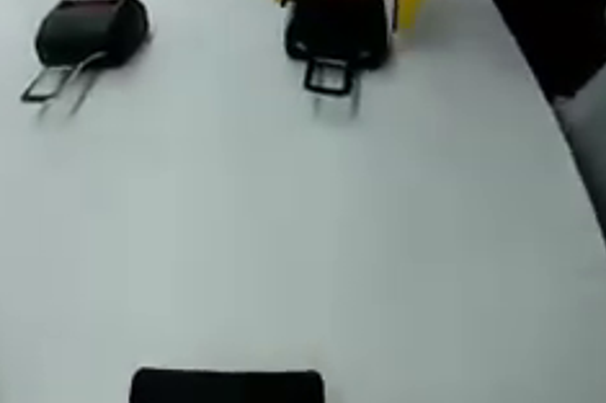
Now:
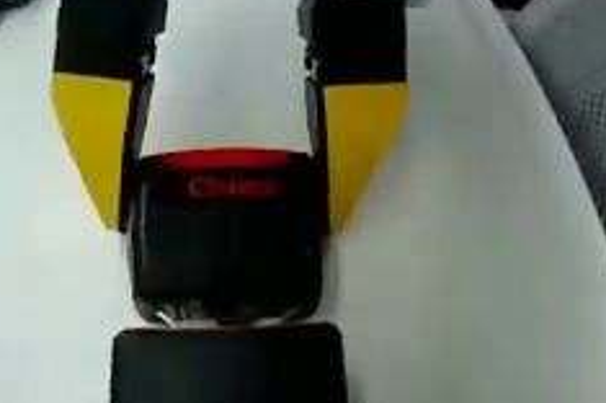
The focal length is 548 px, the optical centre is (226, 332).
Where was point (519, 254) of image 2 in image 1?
[545, 325]
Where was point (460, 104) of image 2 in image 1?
[504, 185]
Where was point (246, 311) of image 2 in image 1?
moved
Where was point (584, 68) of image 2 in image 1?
out of view
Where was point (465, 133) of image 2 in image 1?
[506, 211]
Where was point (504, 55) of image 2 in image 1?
[550, 139]
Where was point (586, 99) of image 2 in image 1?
out of view
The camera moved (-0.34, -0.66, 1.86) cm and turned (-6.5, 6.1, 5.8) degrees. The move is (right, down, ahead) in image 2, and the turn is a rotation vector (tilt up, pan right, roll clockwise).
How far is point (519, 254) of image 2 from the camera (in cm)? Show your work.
Same point in image 1: (545, 325)
Lens distortion: too large to triangulate
Depth by eye ≈ 14.8 cm
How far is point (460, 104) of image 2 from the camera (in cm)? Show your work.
Same point in image 1: (504, 185)
Lens distortion: too large to triangulate
Depth by eye ≈ 16.9 cm
